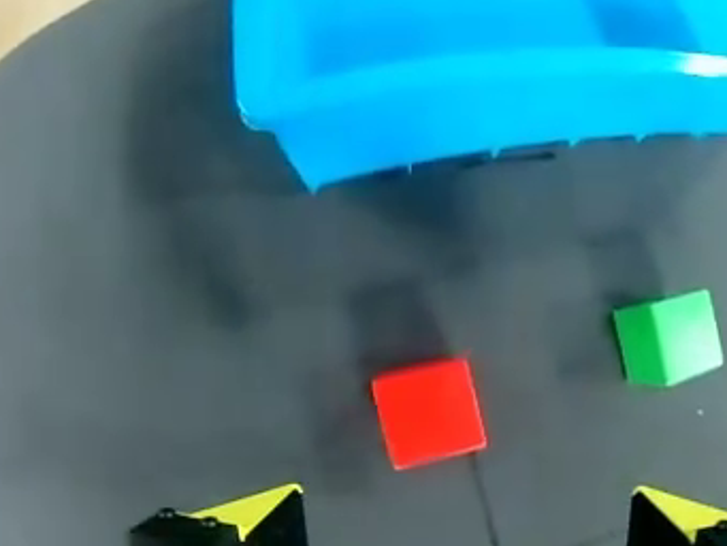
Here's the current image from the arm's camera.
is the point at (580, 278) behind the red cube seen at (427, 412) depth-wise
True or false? True.
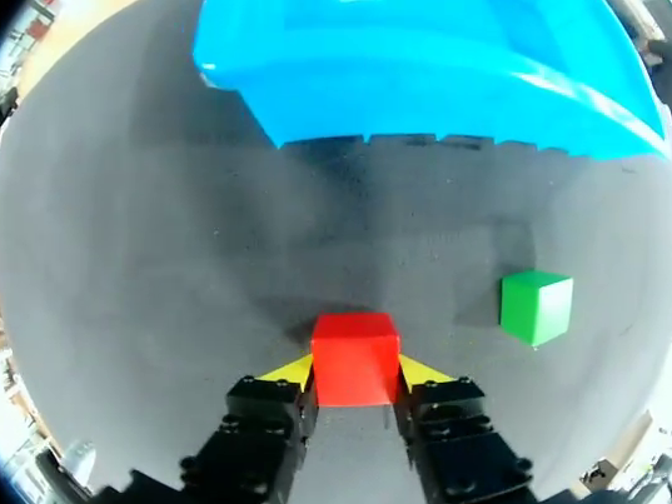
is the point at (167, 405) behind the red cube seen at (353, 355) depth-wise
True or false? True.
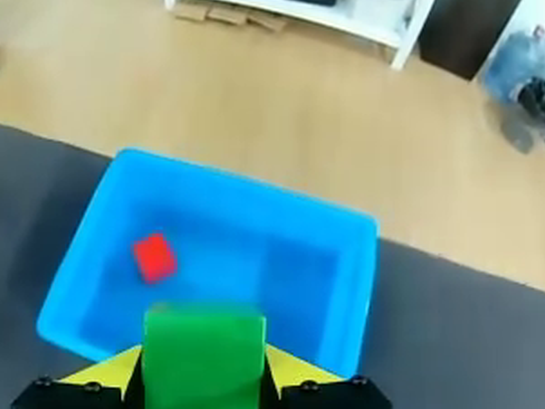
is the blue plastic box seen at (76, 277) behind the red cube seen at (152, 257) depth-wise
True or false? False.
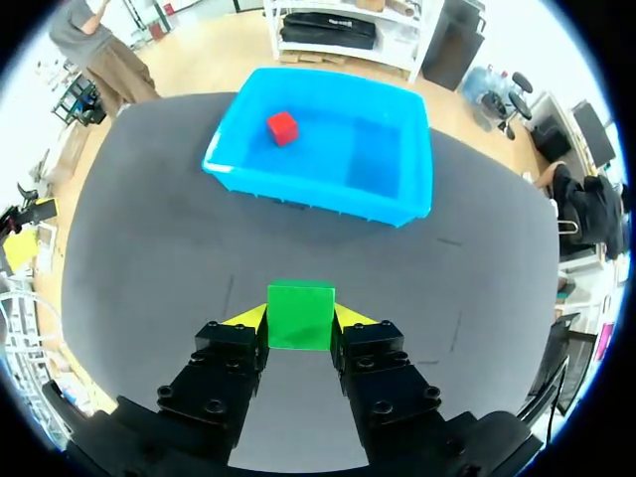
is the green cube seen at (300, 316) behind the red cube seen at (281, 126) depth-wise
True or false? False.
